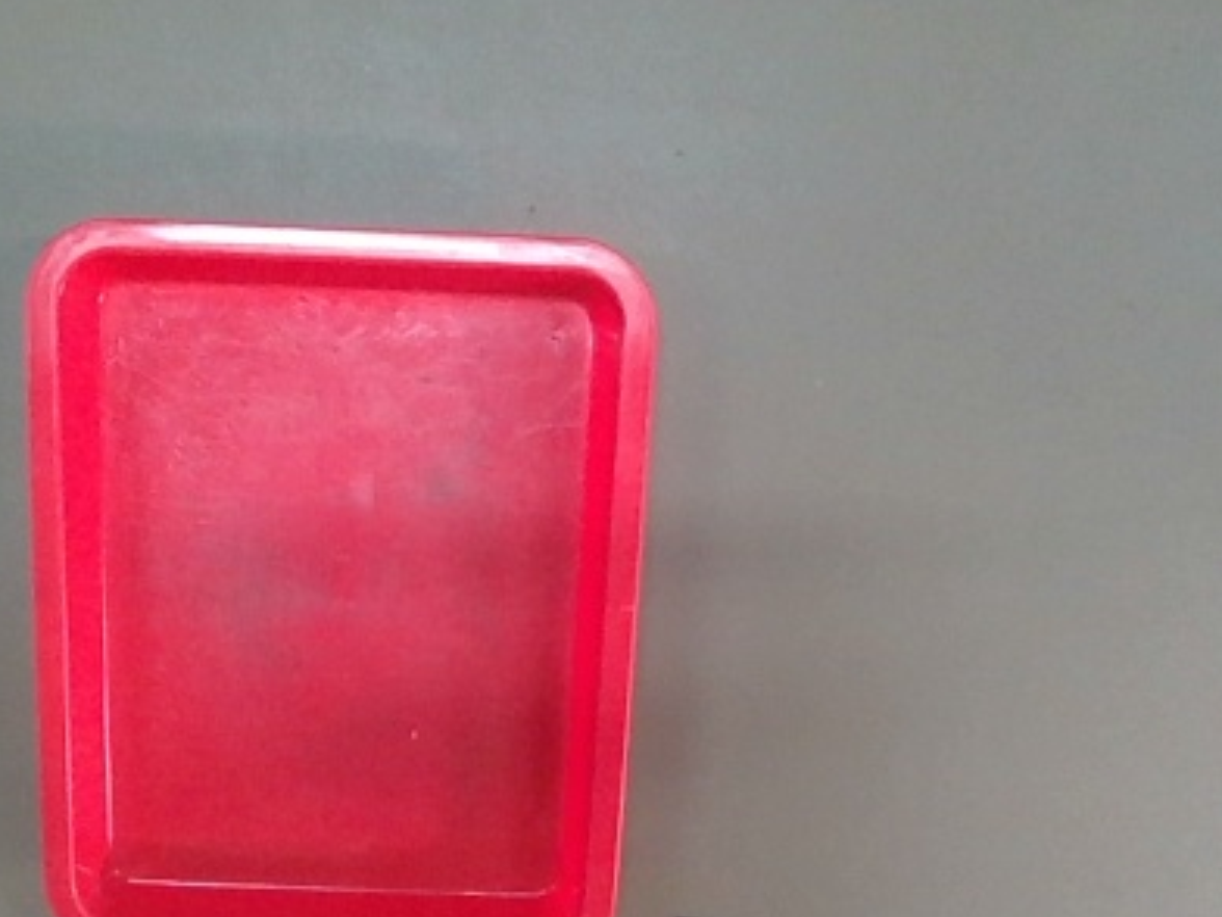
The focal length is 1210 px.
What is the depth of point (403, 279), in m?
0.522
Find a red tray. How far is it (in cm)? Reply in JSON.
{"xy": [335, 460], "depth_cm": 54.4}
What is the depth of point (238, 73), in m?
0.513
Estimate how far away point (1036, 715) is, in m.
0.575
